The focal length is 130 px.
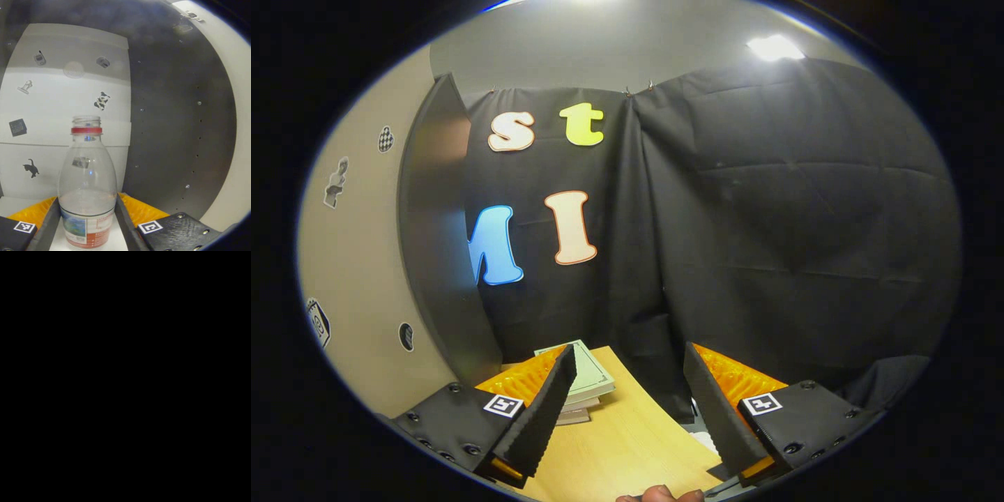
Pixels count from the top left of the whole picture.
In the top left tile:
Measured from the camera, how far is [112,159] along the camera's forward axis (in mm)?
349

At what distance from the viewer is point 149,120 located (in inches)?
12.47

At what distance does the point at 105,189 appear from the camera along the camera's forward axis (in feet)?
0.329

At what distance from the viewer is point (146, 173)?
0.990 ft

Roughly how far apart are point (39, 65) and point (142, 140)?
0.349 metres

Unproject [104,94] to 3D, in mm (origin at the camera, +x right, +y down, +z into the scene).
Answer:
(-53, -97, 344)

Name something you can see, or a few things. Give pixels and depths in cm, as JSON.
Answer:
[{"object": "bottle", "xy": [87, 185], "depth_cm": 9.3}]

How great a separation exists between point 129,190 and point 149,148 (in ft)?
0.527

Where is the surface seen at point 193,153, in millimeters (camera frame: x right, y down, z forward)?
(125, 53, 204)

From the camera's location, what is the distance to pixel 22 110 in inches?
8.89

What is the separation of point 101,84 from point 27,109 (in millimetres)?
210

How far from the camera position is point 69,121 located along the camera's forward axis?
0.288 meters

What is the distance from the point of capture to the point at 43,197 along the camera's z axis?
24.4 cm

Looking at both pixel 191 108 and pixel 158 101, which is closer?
pixel 191 108

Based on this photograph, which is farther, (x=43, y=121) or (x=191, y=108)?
(x=43, y=121)

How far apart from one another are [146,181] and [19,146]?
12.66 inches

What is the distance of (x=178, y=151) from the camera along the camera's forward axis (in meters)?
0.236

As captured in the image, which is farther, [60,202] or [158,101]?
[158,101]
